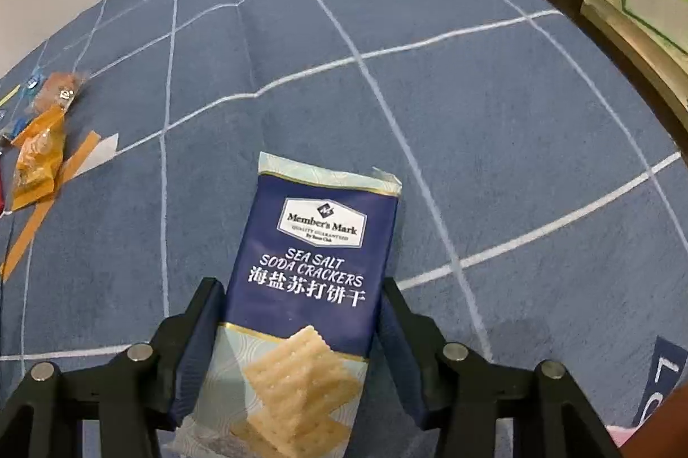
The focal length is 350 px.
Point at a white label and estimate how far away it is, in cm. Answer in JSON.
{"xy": [313, 221], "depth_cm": 12.1}
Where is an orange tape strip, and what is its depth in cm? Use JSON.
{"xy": [71, 165], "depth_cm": 21.8}
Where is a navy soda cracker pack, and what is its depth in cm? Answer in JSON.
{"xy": [281, 389], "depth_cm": 9.4}
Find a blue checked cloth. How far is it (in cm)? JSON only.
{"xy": [555, 226], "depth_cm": 11.6}
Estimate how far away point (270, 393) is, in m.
0.094
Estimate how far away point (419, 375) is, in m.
0.069
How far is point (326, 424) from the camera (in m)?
0.089
